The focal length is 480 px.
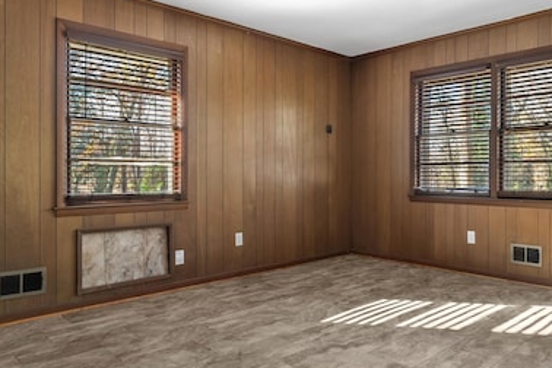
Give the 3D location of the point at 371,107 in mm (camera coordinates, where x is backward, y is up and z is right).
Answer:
(-5552, 909, 1141)

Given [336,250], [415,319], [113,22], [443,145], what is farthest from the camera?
[336,250]

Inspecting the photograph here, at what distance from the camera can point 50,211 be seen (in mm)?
3767

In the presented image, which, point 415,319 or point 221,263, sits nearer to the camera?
point 415,319

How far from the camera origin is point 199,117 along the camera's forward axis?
14.8 feet

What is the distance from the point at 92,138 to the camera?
3981 millimetres

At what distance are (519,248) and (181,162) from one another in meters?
3.17

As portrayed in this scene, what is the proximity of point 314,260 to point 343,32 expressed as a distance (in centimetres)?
251

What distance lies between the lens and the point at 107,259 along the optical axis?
4.03 m

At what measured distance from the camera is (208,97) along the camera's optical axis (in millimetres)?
4576

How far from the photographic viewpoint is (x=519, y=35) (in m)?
4.11

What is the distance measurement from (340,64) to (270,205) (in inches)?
77.4

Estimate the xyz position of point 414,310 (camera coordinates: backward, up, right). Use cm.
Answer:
(-343, -94, 103)

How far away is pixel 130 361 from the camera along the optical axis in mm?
2740

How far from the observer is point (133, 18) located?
4150 millimetres

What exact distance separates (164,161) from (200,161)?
34cm

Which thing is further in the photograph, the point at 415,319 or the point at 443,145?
the point at 443,145

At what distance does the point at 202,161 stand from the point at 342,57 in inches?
90.6

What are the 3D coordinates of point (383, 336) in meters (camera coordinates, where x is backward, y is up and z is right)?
(-2.90, -0.95, 0.67)

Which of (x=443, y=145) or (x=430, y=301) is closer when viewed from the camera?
(x=430, y=301)

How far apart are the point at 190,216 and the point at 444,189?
8.41ft

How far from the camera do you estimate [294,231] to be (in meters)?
5.29

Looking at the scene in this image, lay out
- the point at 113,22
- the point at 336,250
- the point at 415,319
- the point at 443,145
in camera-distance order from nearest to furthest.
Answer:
the point at 415,319 → the point at 113,22 → the point at 443,145 → the point at 336,250
